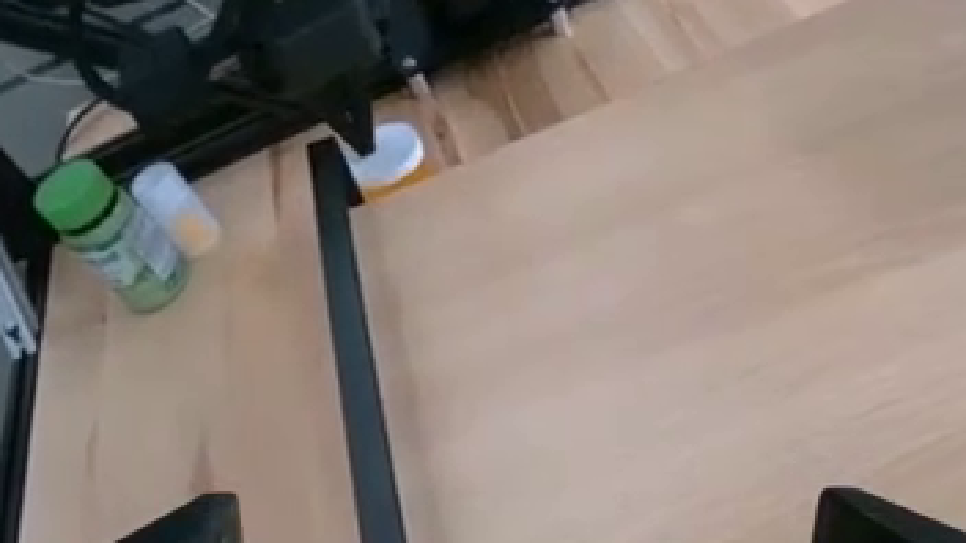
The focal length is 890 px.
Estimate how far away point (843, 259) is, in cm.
25.4
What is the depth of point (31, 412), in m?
0.57
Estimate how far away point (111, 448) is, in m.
0.53
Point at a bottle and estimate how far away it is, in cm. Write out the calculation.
Location: (119, 239)
Edge pixels: (51, 173), (173, 295)
Span in pixels = sqrt((173 - 51)**2 + (295 - 173)**2) = 173 px
True span ~ 10.3 cm
Distance = focal length * true span / span in pixels = 890 * 10.3 / 173 = 53.0 cm
